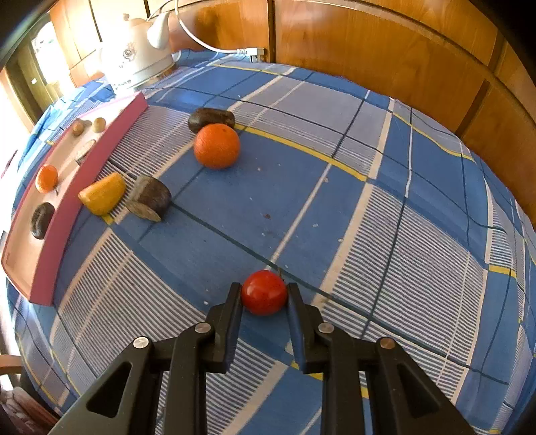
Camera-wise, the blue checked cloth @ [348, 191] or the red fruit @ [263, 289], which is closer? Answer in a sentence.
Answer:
Depth-wise, of the blue checked cloth @ [348, 191] and the red fruit @ [263, 289], the nearer is the red fruit.
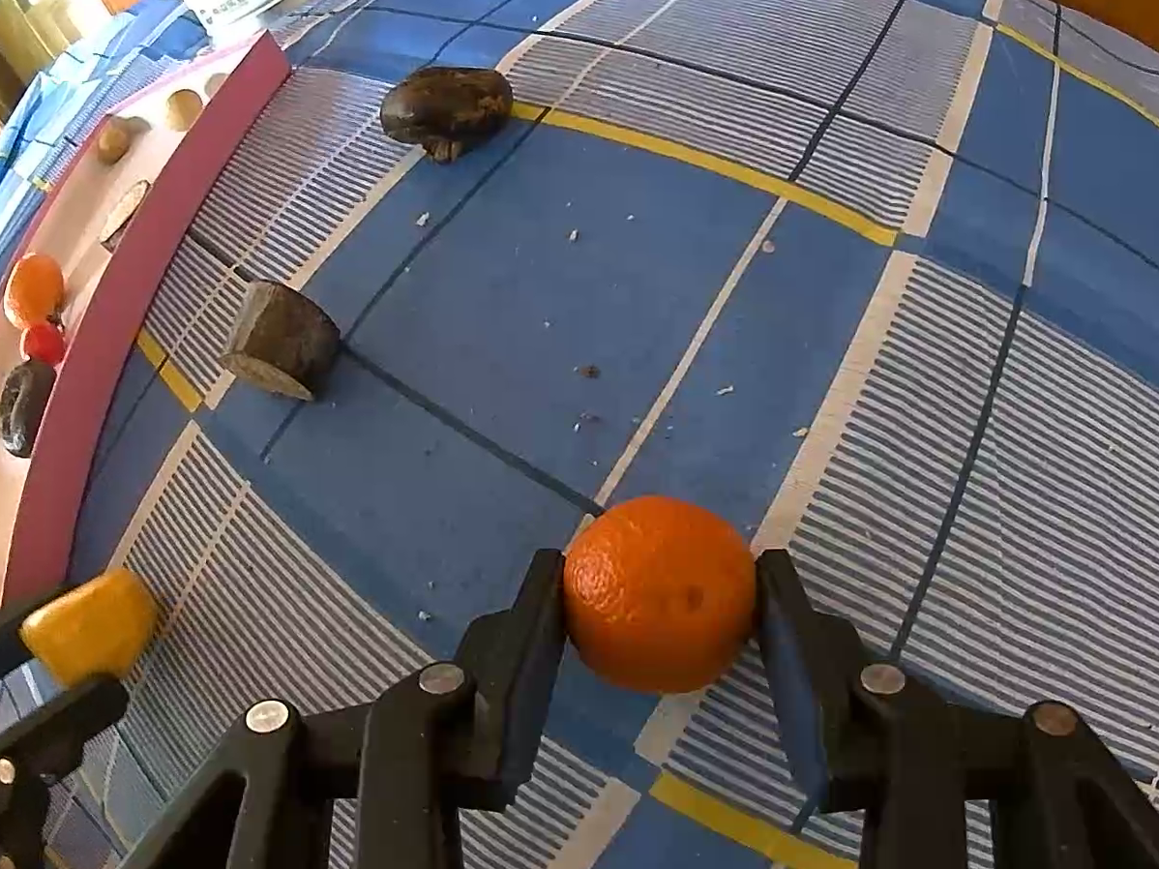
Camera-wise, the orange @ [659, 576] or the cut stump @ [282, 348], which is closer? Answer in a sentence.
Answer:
Depth-wise, of the orange @ [659, 576] and the cut stump @ [282, 348], the nearer is the orange.
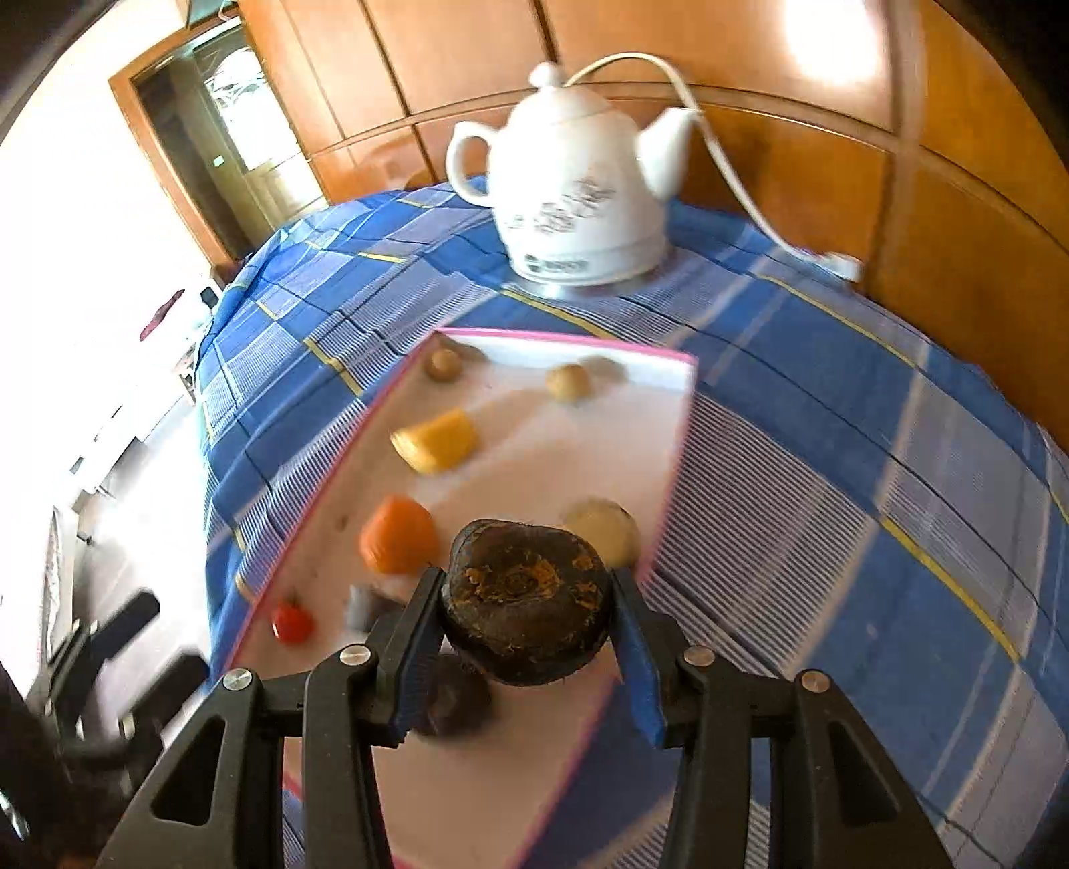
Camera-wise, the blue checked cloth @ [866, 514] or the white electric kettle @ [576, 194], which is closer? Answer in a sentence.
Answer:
Depth-wise, of the blue checked cloth @ [866, 514] and the white electric kettle @ [576, 194], the nearer is the blue checked cloth.
